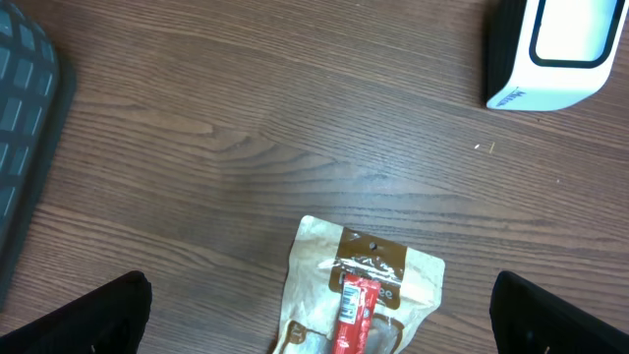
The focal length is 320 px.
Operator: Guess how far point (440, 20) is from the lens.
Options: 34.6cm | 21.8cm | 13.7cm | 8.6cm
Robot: 34.6cm
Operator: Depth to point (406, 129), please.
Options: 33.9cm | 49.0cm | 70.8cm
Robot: 33.9cm
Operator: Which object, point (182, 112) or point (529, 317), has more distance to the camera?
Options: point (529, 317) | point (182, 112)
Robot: point (182, 112)
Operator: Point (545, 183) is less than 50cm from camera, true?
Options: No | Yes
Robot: Yes
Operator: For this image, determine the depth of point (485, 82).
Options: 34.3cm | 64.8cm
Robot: 34.3cm
